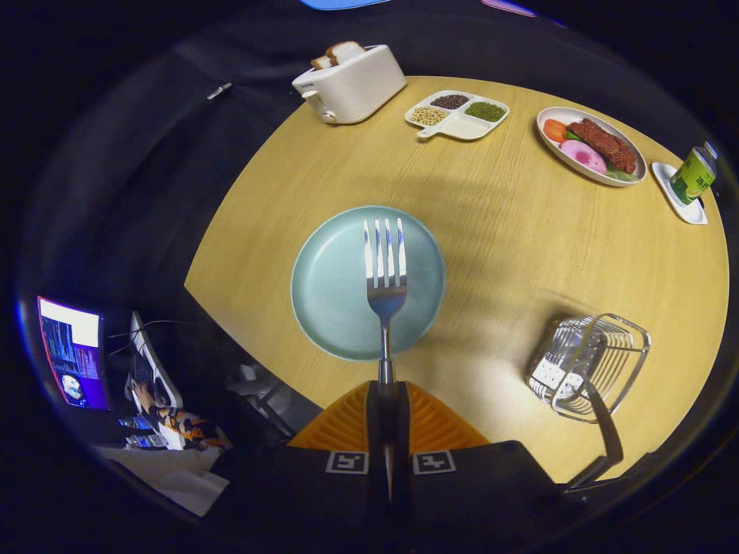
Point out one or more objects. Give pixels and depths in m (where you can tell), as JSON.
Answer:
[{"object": "white toaster", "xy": [349, 84]}, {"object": "fork", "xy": [385, 269]}, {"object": "green can", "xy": [693, 175]}, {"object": "wire cutlery holder", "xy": [589, 366]}, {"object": "small white saucer", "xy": [685, 211]}, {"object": "pale blue plate", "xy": [331, 285], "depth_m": 0.328}]

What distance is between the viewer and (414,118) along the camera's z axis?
35.2 cm

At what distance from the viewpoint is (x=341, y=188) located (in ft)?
1.237

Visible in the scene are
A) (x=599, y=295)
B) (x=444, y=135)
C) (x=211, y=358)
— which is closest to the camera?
(x=599, y=295)

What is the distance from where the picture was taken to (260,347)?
36.2 cm

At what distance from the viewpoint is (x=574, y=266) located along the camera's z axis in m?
0.220

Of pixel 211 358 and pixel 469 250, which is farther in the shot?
pixel 211 358

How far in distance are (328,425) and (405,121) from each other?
0.498m

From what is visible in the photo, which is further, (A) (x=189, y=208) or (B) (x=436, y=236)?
(A) (x=189, y=208)

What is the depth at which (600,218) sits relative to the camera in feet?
0.706

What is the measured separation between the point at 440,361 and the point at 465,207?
0.217 m

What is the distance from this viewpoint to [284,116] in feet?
2.562

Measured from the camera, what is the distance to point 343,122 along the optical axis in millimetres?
416

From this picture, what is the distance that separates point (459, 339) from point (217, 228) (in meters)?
0.538

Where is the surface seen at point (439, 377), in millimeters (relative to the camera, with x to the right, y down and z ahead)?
(77, 128, 252)

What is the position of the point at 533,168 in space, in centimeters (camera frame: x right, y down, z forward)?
(22.4, -17.9, 26.7)

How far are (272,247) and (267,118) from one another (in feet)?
2.645

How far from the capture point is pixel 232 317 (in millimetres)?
398
